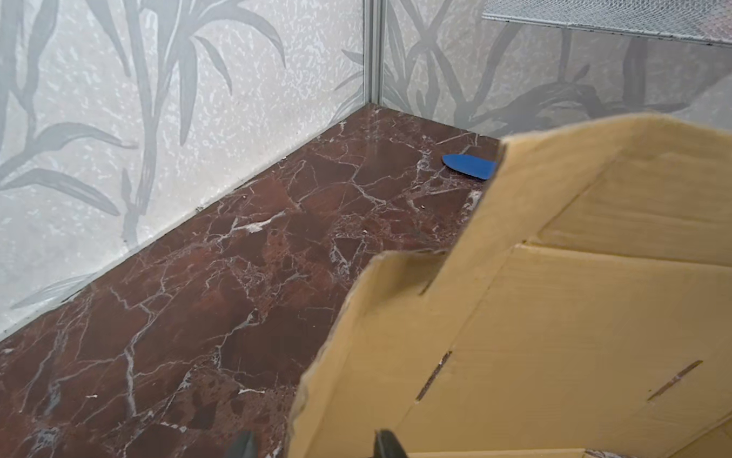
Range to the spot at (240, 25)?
56 centimeters
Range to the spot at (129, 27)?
43 centimeters
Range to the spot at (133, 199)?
50 centimeters
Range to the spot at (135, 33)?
44 centimeters
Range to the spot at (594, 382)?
20 centimeters
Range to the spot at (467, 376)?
17 centimeters
